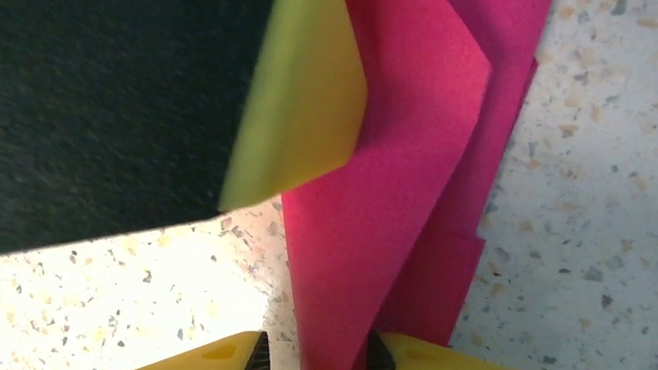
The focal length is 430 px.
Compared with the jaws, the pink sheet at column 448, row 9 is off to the right.
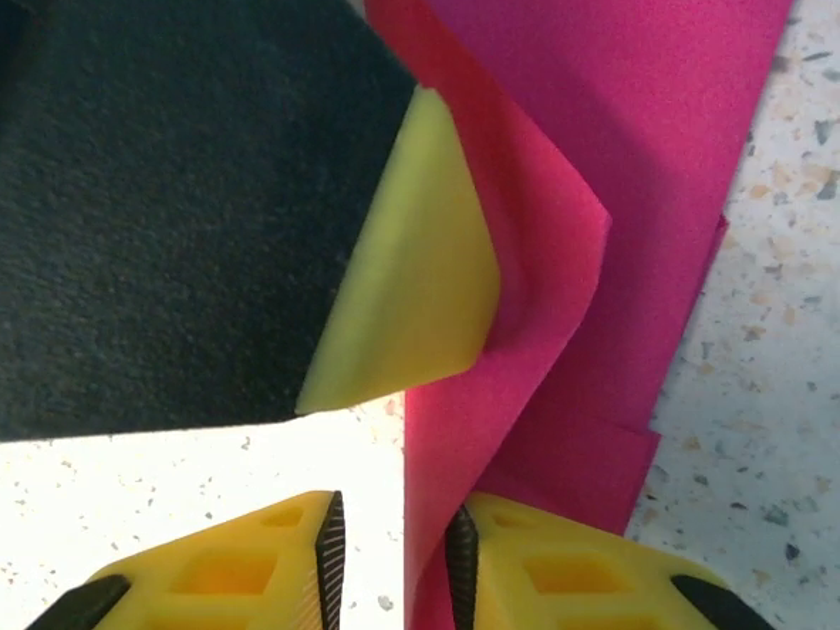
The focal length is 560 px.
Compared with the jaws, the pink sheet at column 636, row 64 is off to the right.
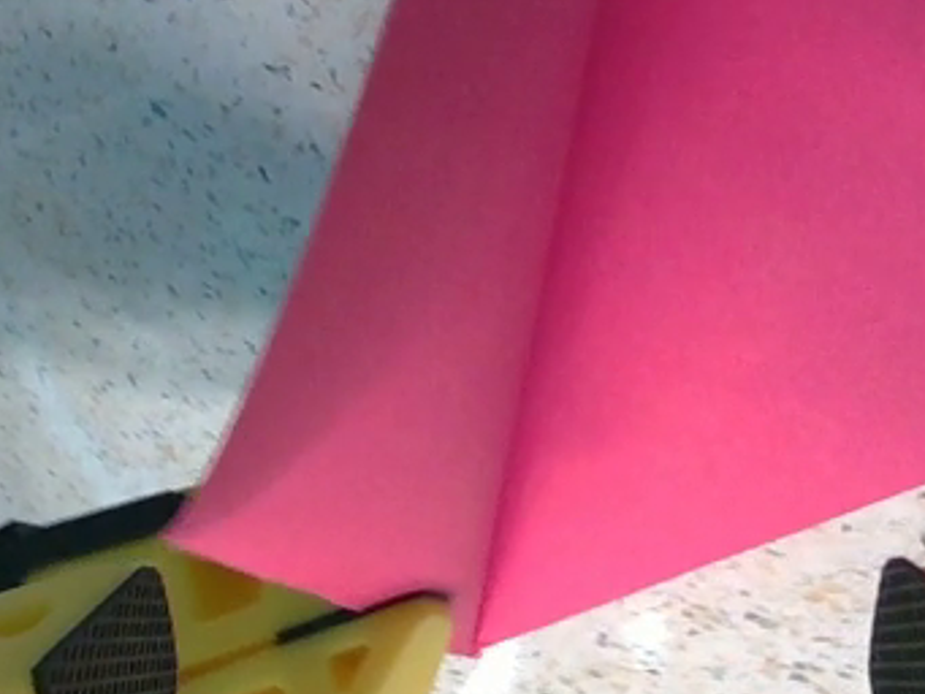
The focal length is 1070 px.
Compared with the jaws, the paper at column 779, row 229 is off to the right.
